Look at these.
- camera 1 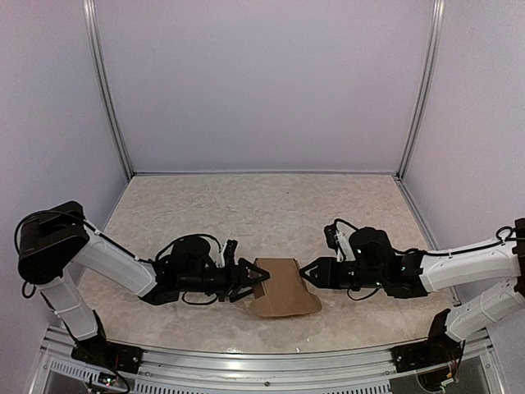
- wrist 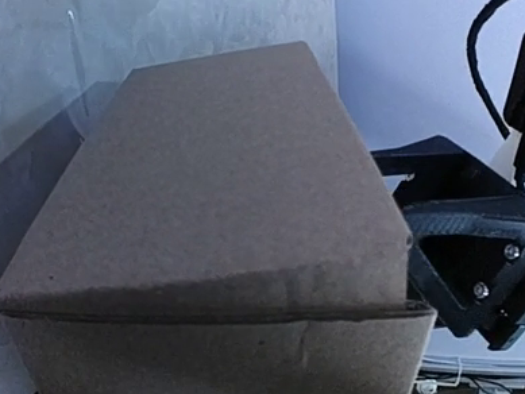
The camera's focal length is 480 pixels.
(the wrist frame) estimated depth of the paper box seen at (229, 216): 0.072 m
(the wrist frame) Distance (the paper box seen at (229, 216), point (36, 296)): 0.030 m
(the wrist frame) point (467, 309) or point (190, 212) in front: point (190, 212)
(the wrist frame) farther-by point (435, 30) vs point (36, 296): 0.539 m
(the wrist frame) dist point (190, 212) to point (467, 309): 0.165 m
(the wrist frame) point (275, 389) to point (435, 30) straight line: 0.634 m
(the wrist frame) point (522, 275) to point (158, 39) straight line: 0.192 m
